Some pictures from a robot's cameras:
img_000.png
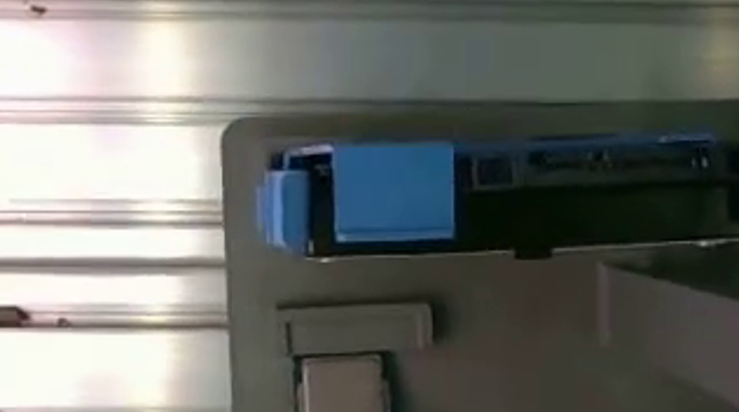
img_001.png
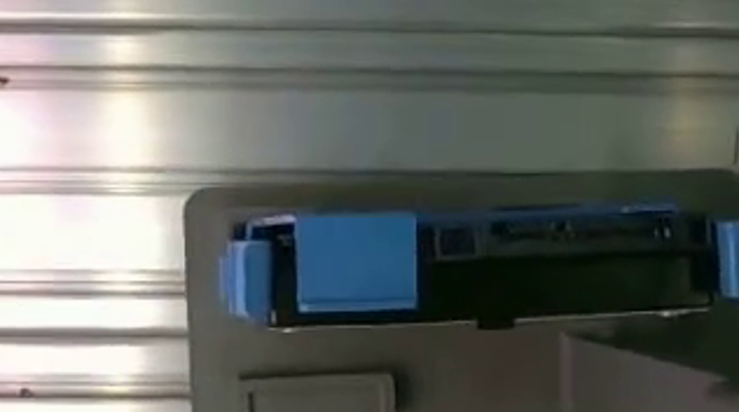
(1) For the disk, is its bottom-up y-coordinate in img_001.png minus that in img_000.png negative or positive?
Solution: negative
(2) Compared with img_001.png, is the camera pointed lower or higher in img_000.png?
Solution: lower
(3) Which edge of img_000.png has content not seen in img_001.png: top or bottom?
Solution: bottom
